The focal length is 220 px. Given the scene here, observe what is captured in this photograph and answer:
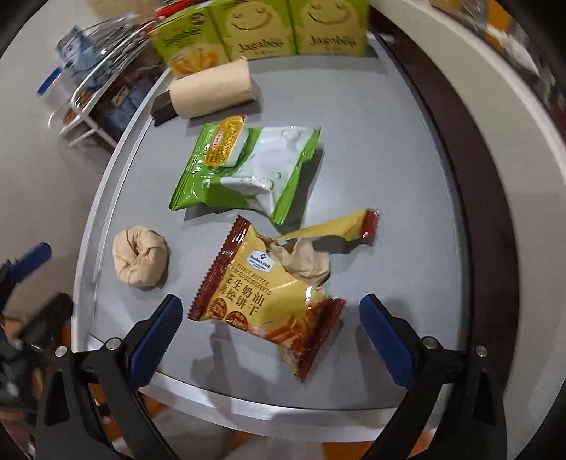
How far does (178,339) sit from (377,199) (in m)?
0.191

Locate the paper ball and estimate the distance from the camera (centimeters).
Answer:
(141, 261), 15.0 centimeters

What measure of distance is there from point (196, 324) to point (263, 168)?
0.126 m

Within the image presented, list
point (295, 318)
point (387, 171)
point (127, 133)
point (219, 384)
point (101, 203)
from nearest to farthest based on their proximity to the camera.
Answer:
point (295, 318)
point (219, 384)
point (387, 171)
point (101, 203)
point (127, 133)

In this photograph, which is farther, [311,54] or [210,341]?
[311,54]

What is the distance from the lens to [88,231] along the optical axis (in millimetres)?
184

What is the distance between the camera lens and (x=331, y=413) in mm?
111

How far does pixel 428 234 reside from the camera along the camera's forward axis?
136mm

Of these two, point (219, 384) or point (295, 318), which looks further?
point (219, 384)

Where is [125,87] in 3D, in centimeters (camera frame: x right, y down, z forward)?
(-48.2, -49.4, 45.5)

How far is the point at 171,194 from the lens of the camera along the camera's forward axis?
19.2cm

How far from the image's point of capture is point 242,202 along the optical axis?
16.1 cm

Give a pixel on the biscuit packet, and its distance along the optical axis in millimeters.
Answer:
(268, 301), 113 millimeters

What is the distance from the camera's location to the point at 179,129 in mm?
221

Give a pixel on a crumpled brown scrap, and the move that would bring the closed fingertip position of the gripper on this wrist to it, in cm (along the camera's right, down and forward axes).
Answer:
(305, 260), offset (1.8, -2.4, -0.2)

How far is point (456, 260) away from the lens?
12.4cm

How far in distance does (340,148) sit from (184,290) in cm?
17.6

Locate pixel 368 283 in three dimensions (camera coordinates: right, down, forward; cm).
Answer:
(6.5, 3.1, 13.6)

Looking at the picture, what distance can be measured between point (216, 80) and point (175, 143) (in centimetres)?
8.5

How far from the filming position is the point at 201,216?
0.177 m
